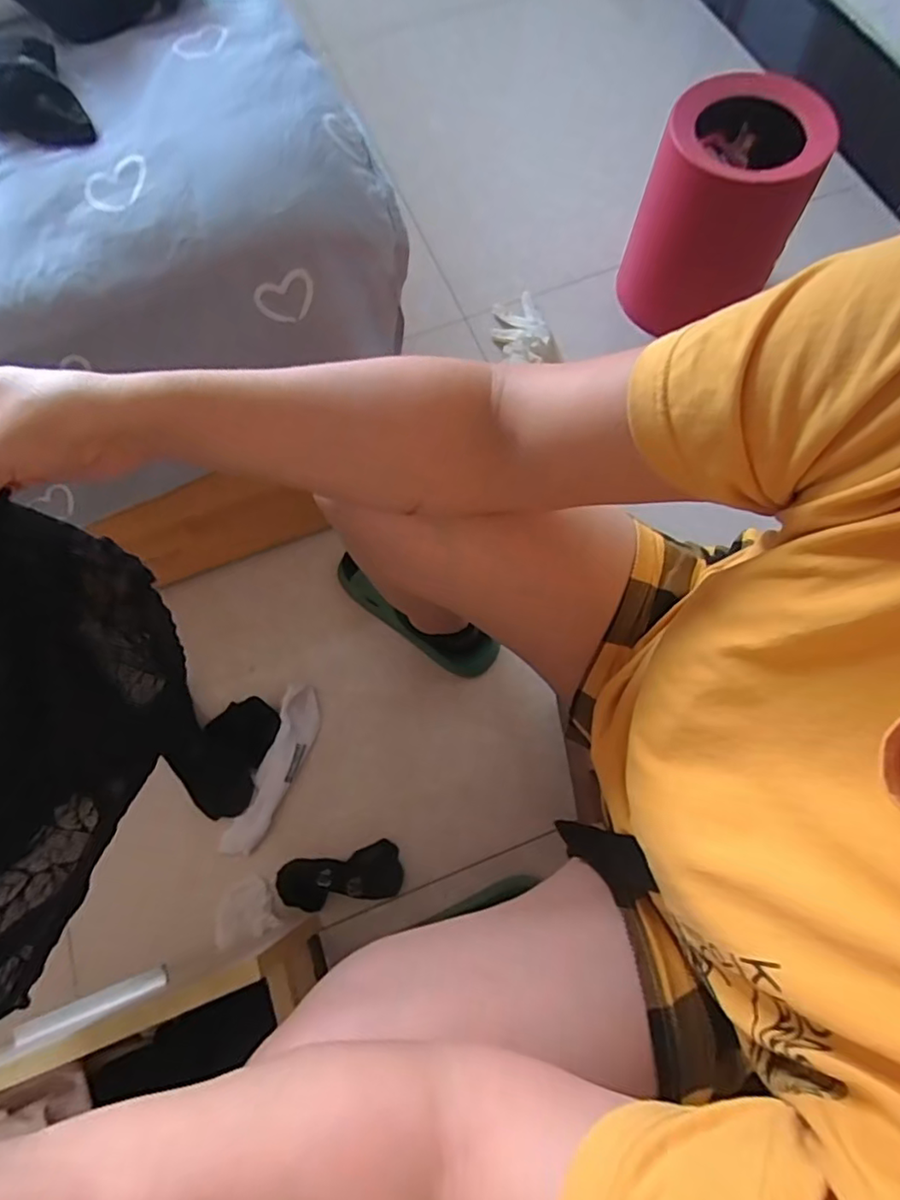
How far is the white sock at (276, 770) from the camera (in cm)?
73.2
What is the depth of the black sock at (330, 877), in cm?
68.8
